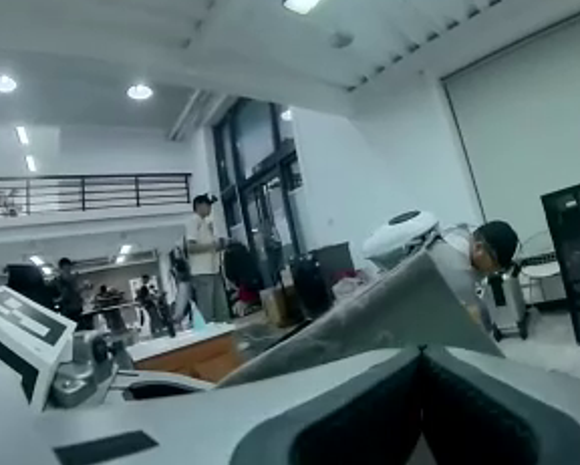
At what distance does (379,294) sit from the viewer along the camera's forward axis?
196 mm

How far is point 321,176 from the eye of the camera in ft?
14.068

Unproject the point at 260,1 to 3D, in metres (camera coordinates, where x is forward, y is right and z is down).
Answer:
(2.049, -0.359, -1.707)

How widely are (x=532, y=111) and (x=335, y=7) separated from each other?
2.086m

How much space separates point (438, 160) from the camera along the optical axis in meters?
2.786

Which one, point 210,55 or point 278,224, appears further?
point 278,224

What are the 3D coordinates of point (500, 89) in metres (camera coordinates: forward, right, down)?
(2.285, 1.985, -1.451)

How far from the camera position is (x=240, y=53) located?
2.688m

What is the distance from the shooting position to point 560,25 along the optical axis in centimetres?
164.0

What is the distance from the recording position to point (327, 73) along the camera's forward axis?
3154mm

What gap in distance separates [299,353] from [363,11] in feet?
9.369

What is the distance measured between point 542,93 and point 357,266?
2.992 m

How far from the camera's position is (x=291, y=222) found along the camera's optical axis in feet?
17.931

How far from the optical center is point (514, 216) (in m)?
2.381

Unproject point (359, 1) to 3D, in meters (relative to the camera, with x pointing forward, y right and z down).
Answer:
(2.078, 0.414, -1.902)

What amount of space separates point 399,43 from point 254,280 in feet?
16.160

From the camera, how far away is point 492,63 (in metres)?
2.302

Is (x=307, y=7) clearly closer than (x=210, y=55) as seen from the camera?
Yes

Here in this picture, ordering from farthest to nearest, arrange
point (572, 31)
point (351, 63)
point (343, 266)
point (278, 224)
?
point (278, 224), point (343, 266), point (351, 63), point (572, 31)

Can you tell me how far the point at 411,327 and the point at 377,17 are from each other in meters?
2.928

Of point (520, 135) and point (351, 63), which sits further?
point (351, 63)

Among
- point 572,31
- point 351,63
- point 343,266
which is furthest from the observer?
point 343,266

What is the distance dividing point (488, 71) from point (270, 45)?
2.202 m
